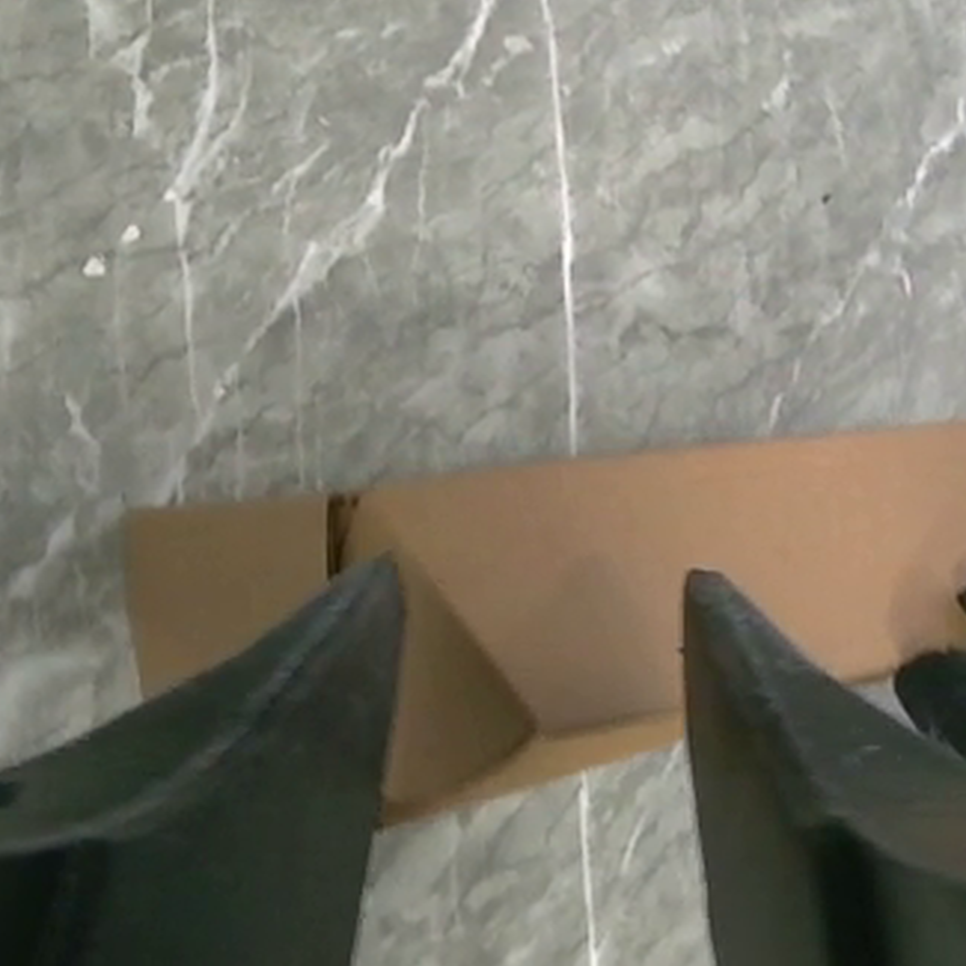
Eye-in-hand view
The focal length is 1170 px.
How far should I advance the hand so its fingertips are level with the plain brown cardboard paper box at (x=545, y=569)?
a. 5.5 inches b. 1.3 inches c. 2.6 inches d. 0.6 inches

d

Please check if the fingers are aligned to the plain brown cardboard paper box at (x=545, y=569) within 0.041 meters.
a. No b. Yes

b

